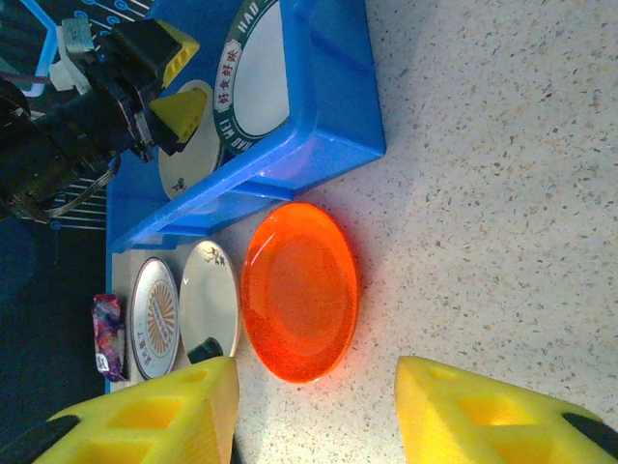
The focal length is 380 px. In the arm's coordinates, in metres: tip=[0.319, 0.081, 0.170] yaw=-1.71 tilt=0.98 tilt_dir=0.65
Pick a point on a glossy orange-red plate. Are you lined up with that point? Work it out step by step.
Glossy orange-red plate: at (299, 285)
Going straight down, the gripper lands at: (532, 332)
Error right in the image ≈ -0.183 m
Error up in the image ≈ 0.031 m
Image right, in the arm's axes = (cos(yaw), sin(yaw)) = (cos(-1.71), sin(-1.71)) = (-0.139, -0.990)
Image up, in the arm's axes = (-sin(yaw), cos(yaw)) = (0.990, -0.139)
Move = error right * image right + error up * image up = -0.183 * (-0.139, -0.990) + 0.031 * (0.990, -0.139) = (0.056, 0.177) m
New position = tip + move = (0.319, 0.081) + (0.056, 0.177) = (0.375, 0.258) m
Length of the move = sqrt(0.056^2 + 0.177^2) = 0.186 m
Lined up (within 0.02 m)? 0.186 >= 0.02, so no
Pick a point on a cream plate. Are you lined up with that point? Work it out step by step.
Cream plate: at (209, 287)
Going straight down, the gripper lands at: (532, 332)
Error right in the image ≈ -0.351 m
Error up in the image ≈ 0.035 m
Image right, in the arm's axes = (cos(yaw), sin(yaw)) = (cos(-1.71), sin(-1.71)) = (-0.139, -0.990)
Image up, in the arm's axes = (-sin(yaw), cos(yaw)) = (0.990, -0.139)
Move = error right * image right + error up * image up = -0.351 * (-0.139, -0.990) + 0.035 * (0.990, -0.139) = (0.083, 0.343) m
New position = tip + move = (0.319, 0.081) + (0.083, 0.343) = (0.402, 0.424) m
Length of the move = sqrt(0.083^2 + 0.343^2) = 0.353 m
Lined up (within 0.02 m)? 0.353 >= 0.02, so no
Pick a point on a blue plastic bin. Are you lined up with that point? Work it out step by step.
Blue plastic bin: at (331, 134)
Going straight down, the gripper lands at: (532, 332)
Error right in the image ≈ -0.076 m
Error up in the image ≈ 0.116 m
Image right, in the arm's axes = (cos(yaw), sin(yaw)) = (cos(-1.71), sin(-1.71)) = (-0.139, -0.990)
Image up, in the arm's axes = (-sin(yaw), cos(yaw)) = (0.990, -0.139)
Move = error right * image right + error up * image up = -0.076 * (-0.139, -0.990) + 0.116 * (0.990, -0.139) = (0.125, 0.059) m
New position = tip + move = (0.319, 0.081) + (0.125, 0.059) = (0.444, 0.140) m
Length of the move = sqrt(0.125^2 + 0.059^2) = 0.138 m
Lined up (within 0.02 m)? 0.138 >= 0.02, so no
